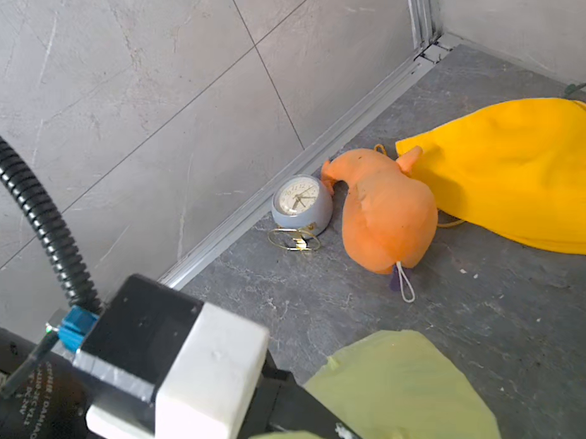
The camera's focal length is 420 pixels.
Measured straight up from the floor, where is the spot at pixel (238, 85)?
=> 14.4 centimeters
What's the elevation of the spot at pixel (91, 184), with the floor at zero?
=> 18.3 centimeters
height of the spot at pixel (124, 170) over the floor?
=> 16.5 centimeters
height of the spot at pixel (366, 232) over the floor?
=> 7.5 centimeters
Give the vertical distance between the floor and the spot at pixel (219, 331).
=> 40.6 centimeters
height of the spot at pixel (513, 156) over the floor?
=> 2.0 centimeters
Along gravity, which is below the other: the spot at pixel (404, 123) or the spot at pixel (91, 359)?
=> the spot at pixel (404, 123)
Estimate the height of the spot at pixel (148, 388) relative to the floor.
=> 41.5 centimeters
